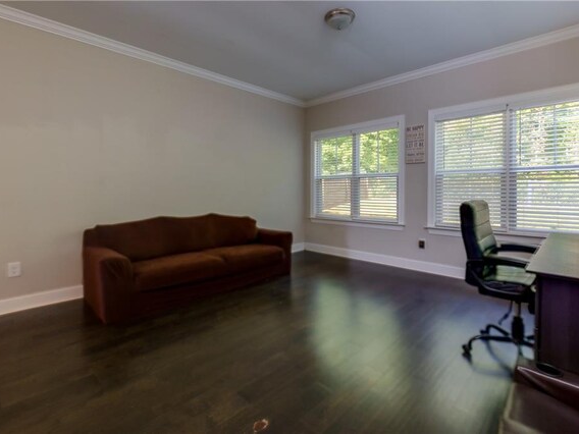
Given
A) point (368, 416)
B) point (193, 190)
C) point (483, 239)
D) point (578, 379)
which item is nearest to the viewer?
point (578, 379)

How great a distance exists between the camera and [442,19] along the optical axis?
2.75 metres

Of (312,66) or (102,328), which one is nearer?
(102,328)

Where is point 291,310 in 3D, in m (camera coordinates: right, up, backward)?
(0.02, -0.89, -2.86)

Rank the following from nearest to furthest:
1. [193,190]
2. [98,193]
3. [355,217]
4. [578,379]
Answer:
[578,379] < [98,193] < [193,190] < [355,217]

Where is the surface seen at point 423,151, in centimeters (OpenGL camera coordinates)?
(182, 89, -396)

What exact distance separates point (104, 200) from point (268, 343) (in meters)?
2.47

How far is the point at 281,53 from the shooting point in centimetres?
350

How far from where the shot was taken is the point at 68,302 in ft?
10.4

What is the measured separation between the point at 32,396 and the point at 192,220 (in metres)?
2.39

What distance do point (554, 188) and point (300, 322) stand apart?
299cm

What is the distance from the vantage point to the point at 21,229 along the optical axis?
294cm

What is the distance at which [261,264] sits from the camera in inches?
145

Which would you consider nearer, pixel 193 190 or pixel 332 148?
pixel 193 190

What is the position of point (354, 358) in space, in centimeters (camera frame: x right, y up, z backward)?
(44, -96, -202)

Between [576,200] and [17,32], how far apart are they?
5.61 meters

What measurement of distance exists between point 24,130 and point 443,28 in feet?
13.6

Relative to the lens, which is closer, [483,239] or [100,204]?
[483,239]

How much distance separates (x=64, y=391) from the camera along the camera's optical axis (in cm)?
175

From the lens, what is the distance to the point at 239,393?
1697 millimetres

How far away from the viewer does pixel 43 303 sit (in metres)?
3.06

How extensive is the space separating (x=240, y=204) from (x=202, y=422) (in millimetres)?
3381

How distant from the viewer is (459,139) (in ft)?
12.1
